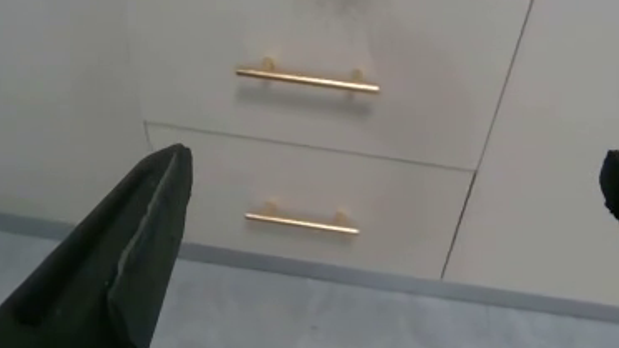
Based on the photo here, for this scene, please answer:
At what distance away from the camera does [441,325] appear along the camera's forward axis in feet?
2.647

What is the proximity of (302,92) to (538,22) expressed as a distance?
248 mm

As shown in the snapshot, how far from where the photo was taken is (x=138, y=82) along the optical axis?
627 mm

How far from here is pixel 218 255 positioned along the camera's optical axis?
0.879 meters

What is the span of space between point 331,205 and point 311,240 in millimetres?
77

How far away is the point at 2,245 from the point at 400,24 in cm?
75.2

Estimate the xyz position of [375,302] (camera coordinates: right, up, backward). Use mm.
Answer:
(103, -199, -835)

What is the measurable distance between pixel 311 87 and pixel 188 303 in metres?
0.428

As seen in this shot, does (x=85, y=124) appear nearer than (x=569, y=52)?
No

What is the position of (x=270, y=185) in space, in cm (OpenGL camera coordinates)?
(-4.7, -1.5, -68.7)

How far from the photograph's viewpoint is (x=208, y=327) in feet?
2.662

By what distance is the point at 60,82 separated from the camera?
65.5 cm

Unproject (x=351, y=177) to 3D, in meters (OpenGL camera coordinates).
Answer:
(0.052, -0.004, -0.651)

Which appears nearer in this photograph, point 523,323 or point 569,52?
point 569,52

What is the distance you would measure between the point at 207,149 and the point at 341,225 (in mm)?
195

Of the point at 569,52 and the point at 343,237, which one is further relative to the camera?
the point at 343,237

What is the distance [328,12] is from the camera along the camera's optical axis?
1.724 ft

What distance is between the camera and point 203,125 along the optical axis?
646 mm

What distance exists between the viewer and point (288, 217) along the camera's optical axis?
71.7 cm

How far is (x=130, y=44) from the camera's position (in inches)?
23.44

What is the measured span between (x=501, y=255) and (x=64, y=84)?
22.64 inches
